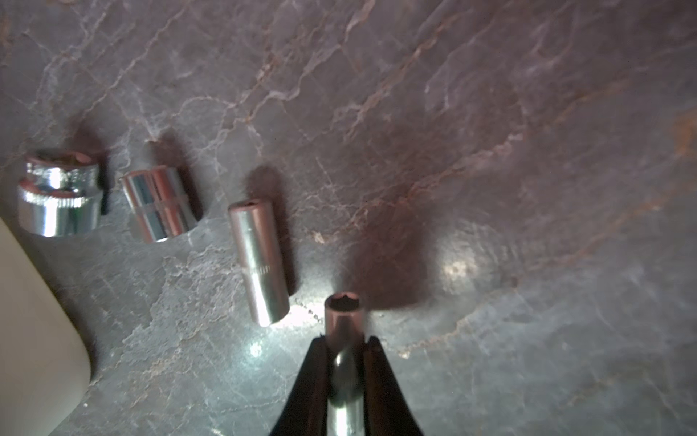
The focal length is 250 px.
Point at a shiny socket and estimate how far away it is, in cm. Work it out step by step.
Position in the image: (252, 223)
Edges: (248, 200), (272, 323)
Size in the image = sqrt((272 - 248)**2 + (323 - 200)**2) = 125 px
True size ~ 4.9 cm
Distance = focal length * true size / size in the image = 250 * 4.9 / 125 = 9.8 cm
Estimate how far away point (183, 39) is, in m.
0.094
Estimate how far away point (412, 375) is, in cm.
11.7
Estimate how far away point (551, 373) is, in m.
0.106
